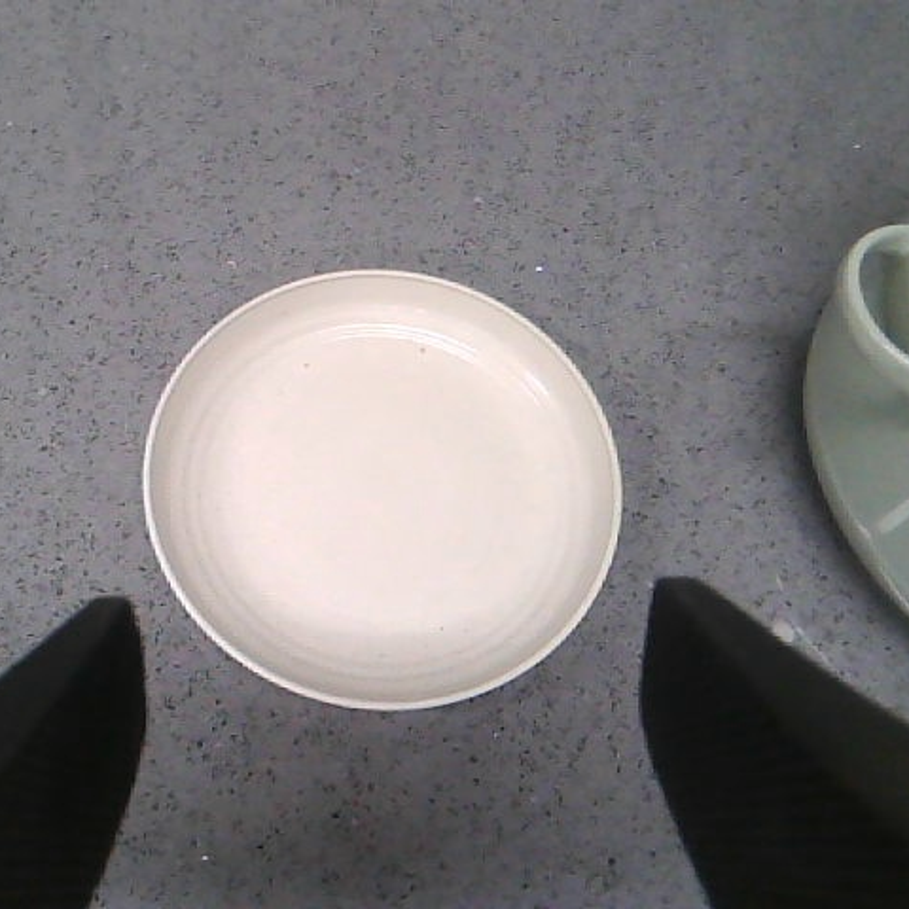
**Question:** What distance separates the white plate @ x=385, y=493 from the camera?
**Answer:** About 39.9 cm.

